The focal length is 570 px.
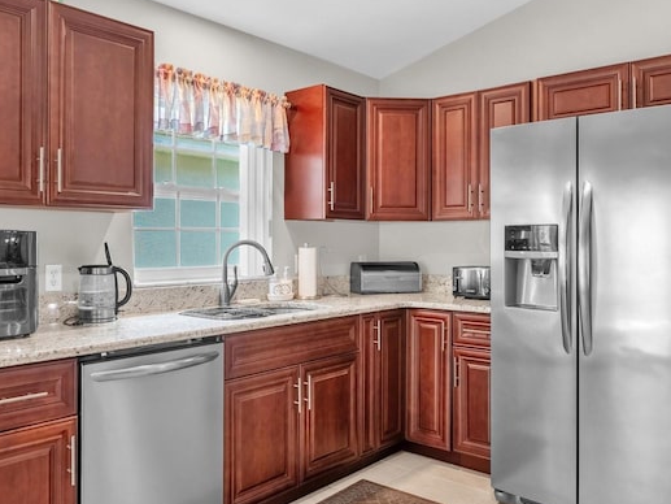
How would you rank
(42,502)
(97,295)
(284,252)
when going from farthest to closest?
(284,252)
(97,295)
(42,502)

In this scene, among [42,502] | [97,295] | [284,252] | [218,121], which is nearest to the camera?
[42,502]

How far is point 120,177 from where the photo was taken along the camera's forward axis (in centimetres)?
238

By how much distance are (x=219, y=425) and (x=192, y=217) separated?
4.21 feet

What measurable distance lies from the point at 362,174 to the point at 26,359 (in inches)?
96.3

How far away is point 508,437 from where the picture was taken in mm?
2799

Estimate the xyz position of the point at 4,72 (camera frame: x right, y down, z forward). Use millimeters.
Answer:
(-1192, -647, 2012)

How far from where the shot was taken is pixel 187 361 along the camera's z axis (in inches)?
86.3

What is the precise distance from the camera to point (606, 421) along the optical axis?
2493 millimetres

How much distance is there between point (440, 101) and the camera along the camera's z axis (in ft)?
12.1

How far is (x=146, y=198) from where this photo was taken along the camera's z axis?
97.9 inches

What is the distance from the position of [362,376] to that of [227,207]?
125cm

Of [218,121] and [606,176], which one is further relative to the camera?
[218,121]

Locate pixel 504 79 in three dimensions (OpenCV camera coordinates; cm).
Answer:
(110, -113, 382)

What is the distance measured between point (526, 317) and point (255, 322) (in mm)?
1256

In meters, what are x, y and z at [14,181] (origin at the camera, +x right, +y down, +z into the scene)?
(-1.18, -0.26, 2.06)

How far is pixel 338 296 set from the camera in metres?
3.75

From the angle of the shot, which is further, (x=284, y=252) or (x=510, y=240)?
(x=284, y=252)

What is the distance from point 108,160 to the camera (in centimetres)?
233

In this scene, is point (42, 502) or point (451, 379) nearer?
point (42, 502)

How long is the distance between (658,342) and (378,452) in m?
1.62

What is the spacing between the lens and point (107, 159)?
7.64 feet

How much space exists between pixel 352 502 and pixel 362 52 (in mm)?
2803
